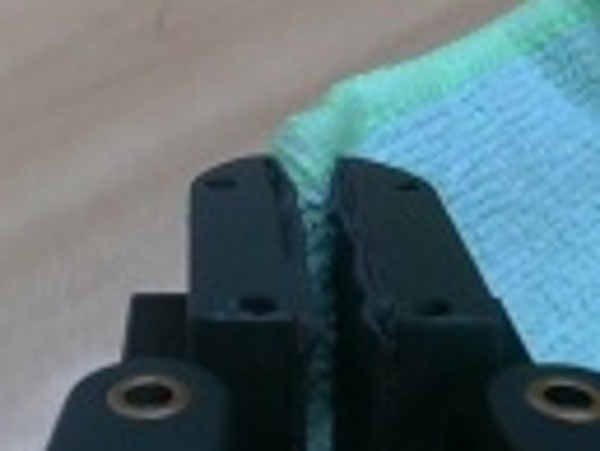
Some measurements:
**In three-dimensional space, how far apart are the spot at 555,309 and the spot at 393,299? Use cm. No need to be exact. Leave out the unit.**
6

**distance from camera to the spot at 569,402? Use cm. No need to be exact. Leave out the unit.**
8

**In this photo, does the spot at 290,225 lie less than 7 centimeters from the point the shot was taken from?**
no

**How far is the spot at 555,309 from where the picture was taken? Use cm. No need to be exact. Leave out the unit.**
13

**Compute the depth of the spot at 179,81 in camera coordinates. Use cm. No need to be exact. Leave out the unit.**
20

**Compared with the spot at 104,81, is the spot at 393,299 farther from the camera?**
no

